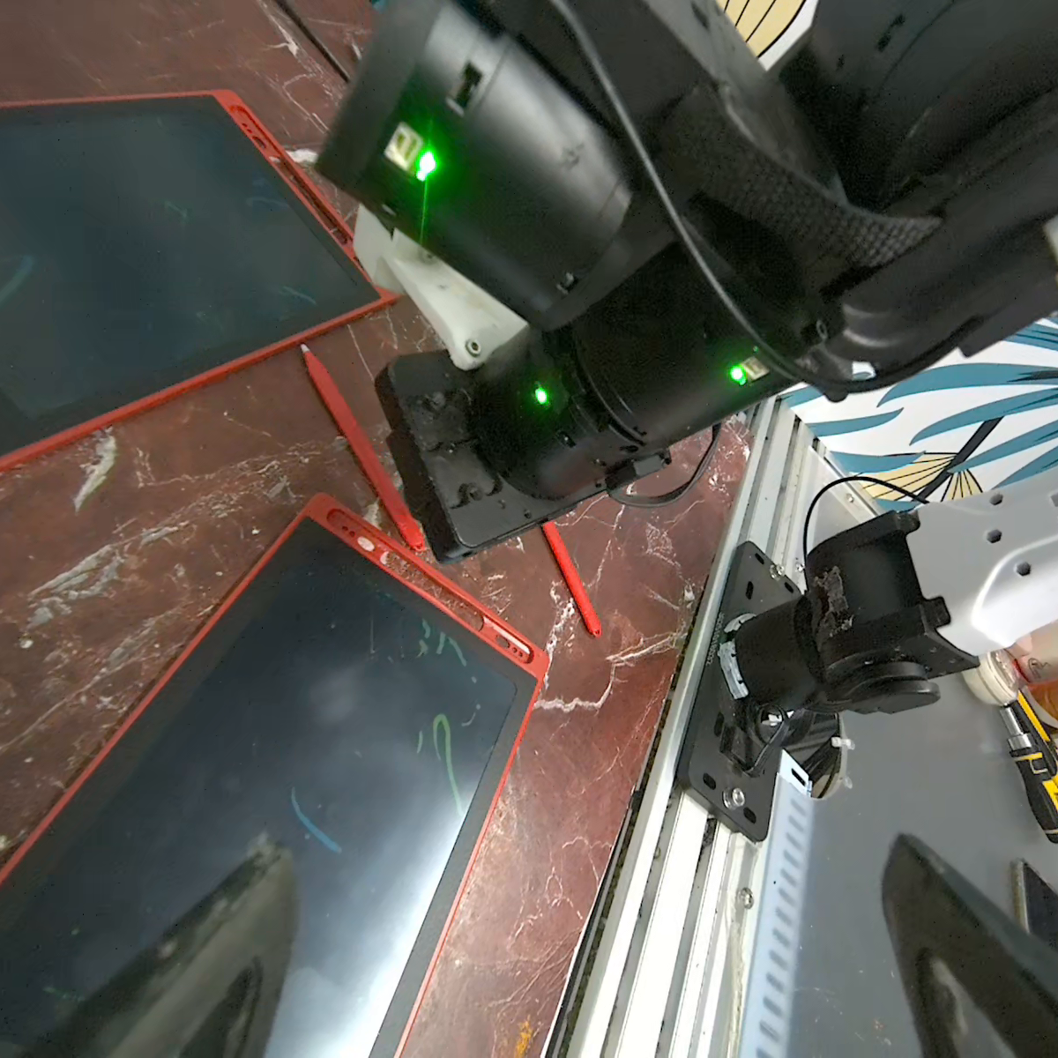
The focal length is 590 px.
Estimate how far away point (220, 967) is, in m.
0.076
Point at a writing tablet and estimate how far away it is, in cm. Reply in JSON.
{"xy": [35, 266], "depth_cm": 24.9}
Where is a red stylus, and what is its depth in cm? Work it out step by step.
Position in the image: (346, 420)
Opposite edges: (302, 346), (423, 552)
Size in pixels = √((423 - 302)² + (552 - 346)²) = 239 px
Actual size ≈ 12.0 cm
Depth = focal length · actual size / size in pixels = 590 · 12.0 / 239 = 29.6 cm
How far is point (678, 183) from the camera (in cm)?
11.9
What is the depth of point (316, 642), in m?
0.258
